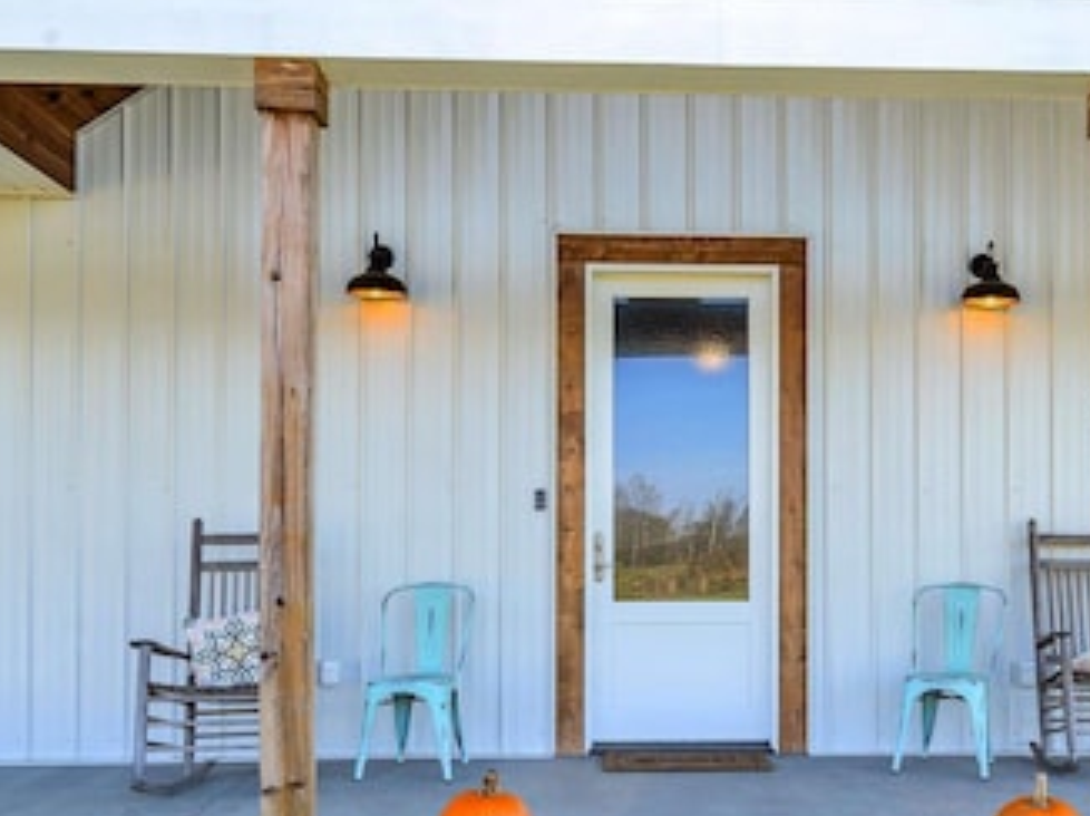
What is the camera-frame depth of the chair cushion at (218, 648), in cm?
409.0
